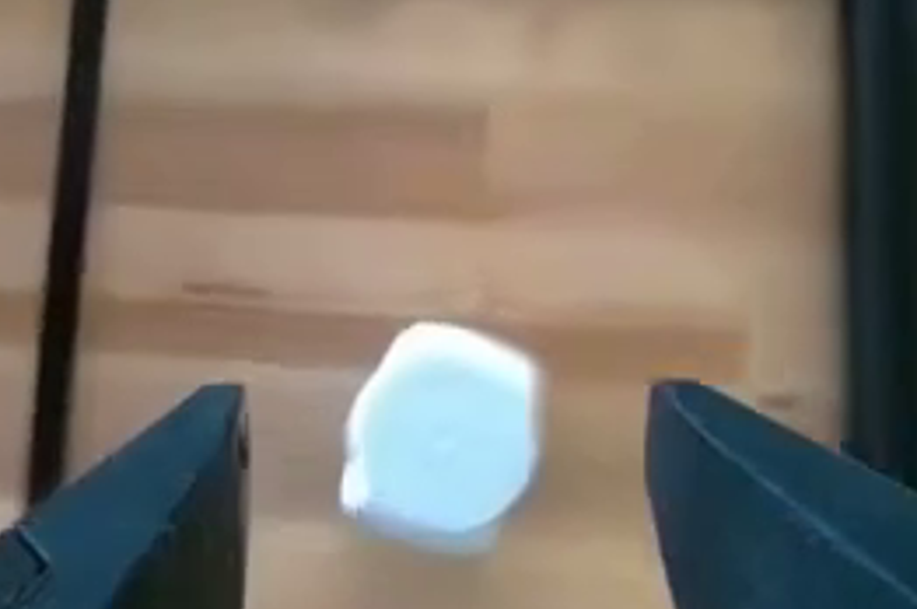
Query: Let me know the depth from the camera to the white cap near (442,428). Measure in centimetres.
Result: 24 cm
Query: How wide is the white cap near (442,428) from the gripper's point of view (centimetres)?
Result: 4 cm
